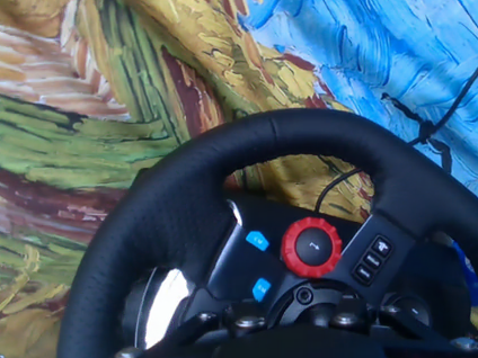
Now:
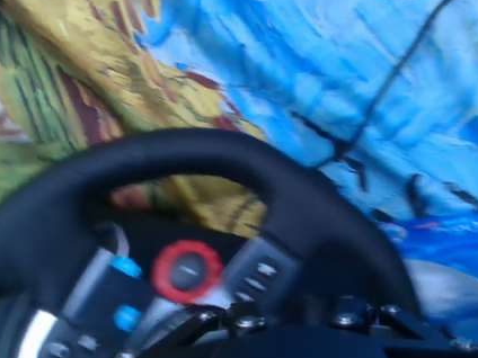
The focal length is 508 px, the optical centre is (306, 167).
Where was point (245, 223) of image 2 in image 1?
[329, 203]
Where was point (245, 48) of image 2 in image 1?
[346, 30]
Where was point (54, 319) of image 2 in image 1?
[196, 290]
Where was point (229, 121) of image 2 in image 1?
[321, 102]
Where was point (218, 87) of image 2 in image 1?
[313, 68]
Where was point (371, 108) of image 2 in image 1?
[463, 90]
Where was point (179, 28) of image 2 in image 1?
[281, 10]
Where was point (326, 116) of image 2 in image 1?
[417, 98]
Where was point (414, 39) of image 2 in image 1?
out of view
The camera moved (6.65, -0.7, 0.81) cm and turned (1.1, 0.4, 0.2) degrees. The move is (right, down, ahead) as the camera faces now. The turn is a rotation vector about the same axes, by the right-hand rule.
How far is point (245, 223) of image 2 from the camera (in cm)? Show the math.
In image 1: (329, 203)
Lens distortion: small
Corrected for the turn = (329, 203) rotated by (-1.1, -0.4, -0.2) degrees = (326, 213)
Shift in x = 326 - 245 = 81 px
Pixels from centre = 326 - 306 = 20 px
Depth = (focal length * move right - pixels from centre * move ahead) / shift = (508 * 6.65 - 20 * 0.81) / 81 = (3378.2 - 16.2) / 81 = 3362 / 81 = 41.5 cm
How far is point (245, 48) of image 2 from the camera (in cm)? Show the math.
In image 1: (346, 30)
Lens distortion: small
Corrected for the turn = (346, 30) rotated by (-1.1, -0.4, -0.2) degrees = (342, 40)
Shift in x = 342 - 245 = 97 px
Pixels from centre = 342 - 306 = 36 px
Depth = (focal length * move right - pixels from centre * move ahead) / shift = (508 * 6.65 - 36 * 0.81) / 97 = (3378.2 - 29.16) / 97 = 3349.04 / 97 = 34.5 cm
